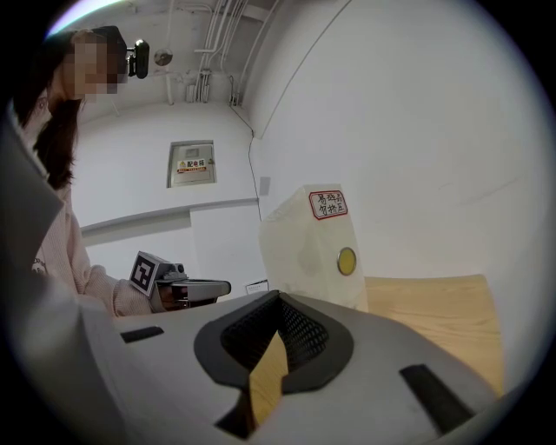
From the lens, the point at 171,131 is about 1.035 metres away.
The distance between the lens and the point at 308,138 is 0.720 metres.
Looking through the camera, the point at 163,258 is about 0.901 metres away.
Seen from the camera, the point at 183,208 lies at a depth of 0.990 metres.
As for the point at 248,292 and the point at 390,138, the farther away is the point at 248,292.
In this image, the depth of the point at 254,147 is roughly 1.300 metres.
